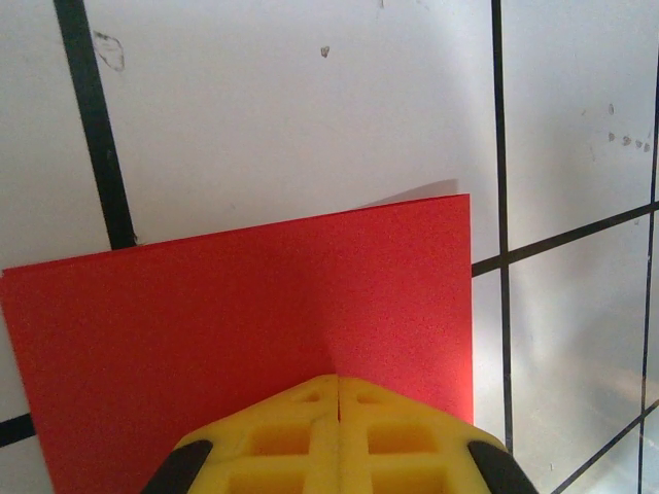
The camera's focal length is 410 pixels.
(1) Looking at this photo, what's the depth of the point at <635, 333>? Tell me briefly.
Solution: That's 0.177 meters.
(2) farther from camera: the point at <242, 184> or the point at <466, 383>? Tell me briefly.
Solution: I think the point at <466, 383>.
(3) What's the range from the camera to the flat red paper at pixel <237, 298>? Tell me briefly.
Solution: 0.077 meters.
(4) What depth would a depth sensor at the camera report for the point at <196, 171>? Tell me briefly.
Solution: It's about 0.073 meters away.
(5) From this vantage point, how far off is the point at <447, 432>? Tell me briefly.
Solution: 0.066 meters from the camera.
